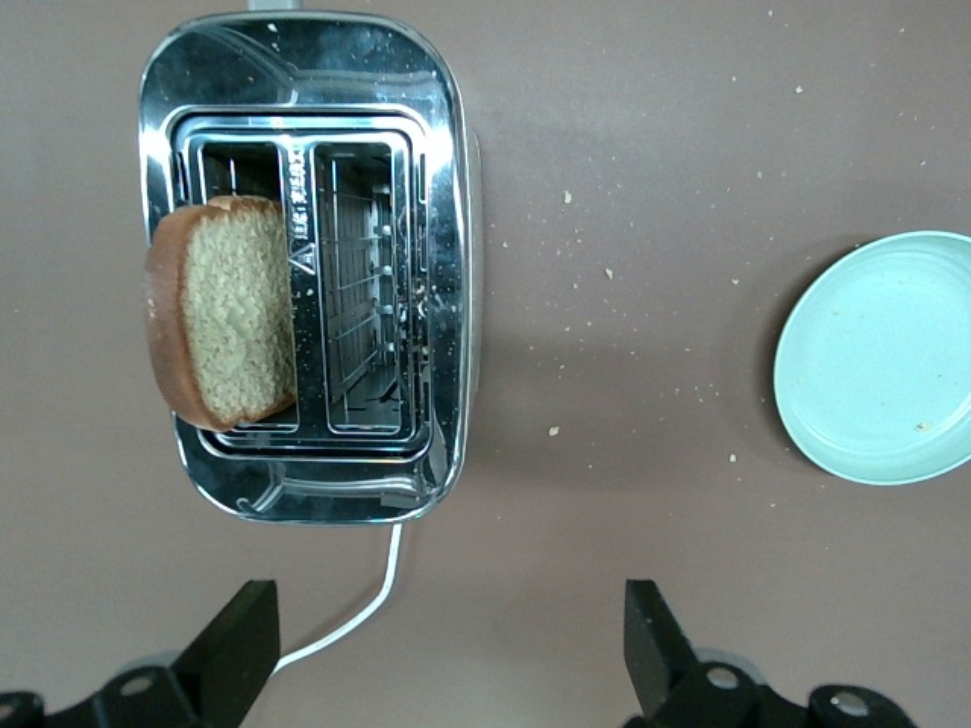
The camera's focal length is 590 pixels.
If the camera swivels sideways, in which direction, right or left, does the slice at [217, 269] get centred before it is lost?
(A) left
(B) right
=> A
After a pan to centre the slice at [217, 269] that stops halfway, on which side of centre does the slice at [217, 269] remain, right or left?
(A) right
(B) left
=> B
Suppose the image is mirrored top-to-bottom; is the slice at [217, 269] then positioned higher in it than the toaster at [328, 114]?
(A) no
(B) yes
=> B
